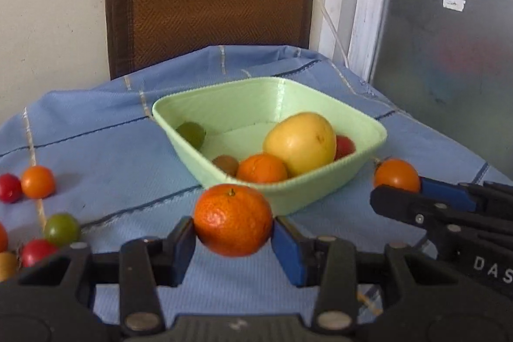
> Point to a small brownish fruit.
(4, 265)
> Measured side to side, is the mandarin located at (233, 219) larger than 0.02 m?
yes
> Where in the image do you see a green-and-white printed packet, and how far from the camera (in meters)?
There isn't a green-and-white printed packet in this view.
> Is a green tomato visible?
yes
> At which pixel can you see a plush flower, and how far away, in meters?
I don't see the plush flower anywhere in the frame.
